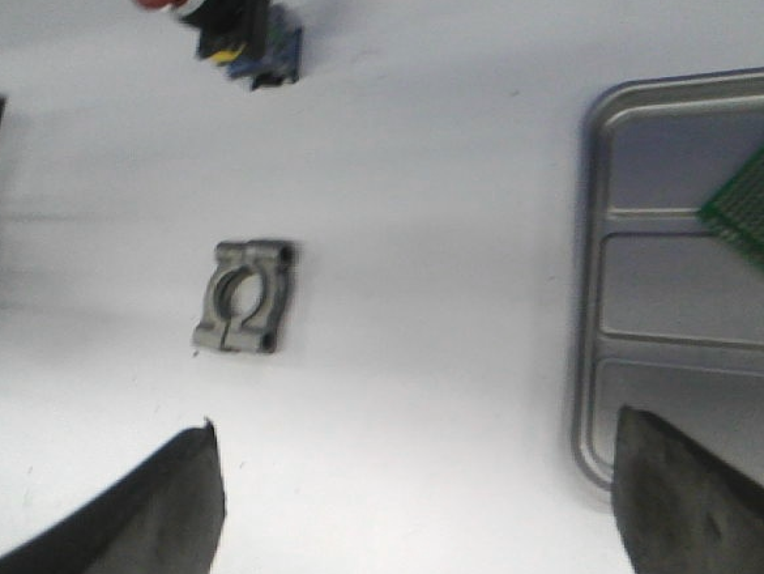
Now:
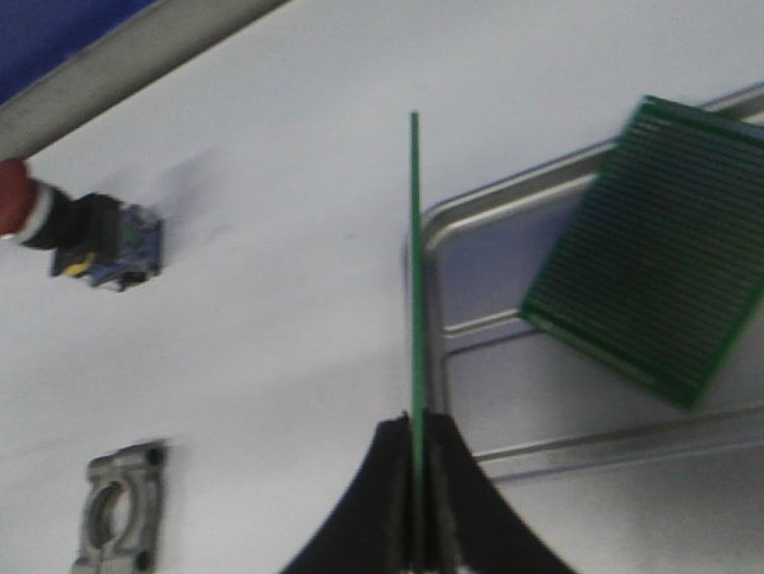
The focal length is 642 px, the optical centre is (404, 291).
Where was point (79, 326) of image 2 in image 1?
[207, 108]
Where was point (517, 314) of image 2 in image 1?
[695, 214]
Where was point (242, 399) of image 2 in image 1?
[376, 223]
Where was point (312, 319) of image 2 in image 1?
[466, 165]
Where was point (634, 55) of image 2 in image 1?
out of view
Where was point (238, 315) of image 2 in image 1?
[385, 141]
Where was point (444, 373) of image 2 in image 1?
[602, 252]
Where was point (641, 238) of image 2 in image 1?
out of view
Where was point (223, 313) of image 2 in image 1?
[369, 134]
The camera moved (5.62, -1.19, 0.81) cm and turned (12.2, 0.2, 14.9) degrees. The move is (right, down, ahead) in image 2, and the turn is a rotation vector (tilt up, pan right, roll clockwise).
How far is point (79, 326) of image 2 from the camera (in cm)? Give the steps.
Match in image 1: (207, 108)
Lens distortion: small
Without the rotation = (207, 108) rotated by (-12.2, -0.2, -14.9) degrees = (188, 303)
Shift in x = 188 - 79 = 109 px
Pixels from centre = 188 - 404 = -216 px
Depth = (focal length * move right - pixels from centre * move ahead) / shift = (642 * 5.62 - (-216) * 0.81) / 109 = (3608.04 - (-174.96)) / 109 = 3783 / 109 = 34.7 cm
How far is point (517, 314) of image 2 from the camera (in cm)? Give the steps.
Match in image 1: (695, 214)
Lens distortion: small
Without the rotation = (695, 214) rotated by (-12.2, -0.2, -14.9) degrees = (676, 279)
Shift in x = 676 - 517 = 159 px
Pixels from centre = 676 - 404 = 272 px
Depth = (focal length * move right - pixels from centre * move ahead) / shift = (642 * 5.62 - 272 * 0.81) / 159 = (3608.04 - 220.32) / 159 = 3387.72 / 159 = 21.3 cm
